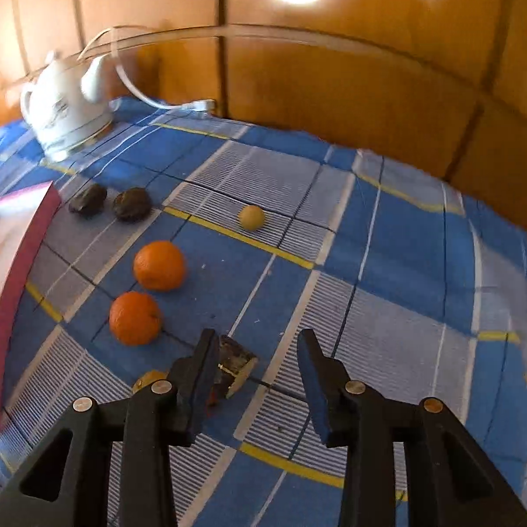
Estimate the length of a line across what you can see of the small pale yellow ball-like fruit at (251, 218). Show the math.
Real size ≈ 2.5 cm
Opposite edges: (238, 218), (265, 218)
Size in pixels = 265 − 238 = 27 px
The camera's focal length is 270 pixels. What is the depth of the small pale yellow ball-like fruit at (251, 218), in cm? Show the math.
Distance = focal length × real size / size in pixels = 270 × 2.5 / 27 = 25.0 cm
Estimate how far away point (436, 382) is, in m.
0.17
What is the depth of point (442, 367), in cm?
17.4
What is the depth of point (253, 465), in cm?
13.6
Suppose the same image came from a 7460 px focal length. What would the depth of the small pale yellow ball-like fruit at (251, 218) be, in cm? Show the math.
Distance = focal length × real size / size in pixels = 7460 × 2.5 / 27 = 690.7 cm
